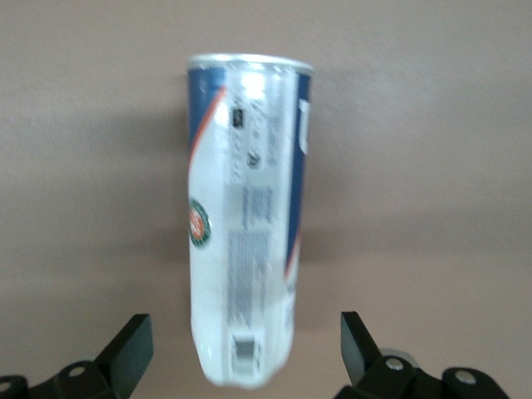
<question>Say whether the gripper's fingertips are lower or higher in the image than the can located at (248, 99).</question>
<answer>In the image, the gripper's fingertips appear lower than the can located at (248, 99).</answer>
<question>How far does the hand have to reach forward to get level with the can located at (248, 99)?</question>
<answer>About 8 millimetres.</answer>
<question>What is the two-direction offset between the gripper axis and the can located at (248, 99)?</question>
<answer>Right: 1 millimetre / up: 110 millimetres.</answer>
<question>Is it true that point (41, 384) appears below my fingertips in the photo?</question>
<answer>Yes.</answer>
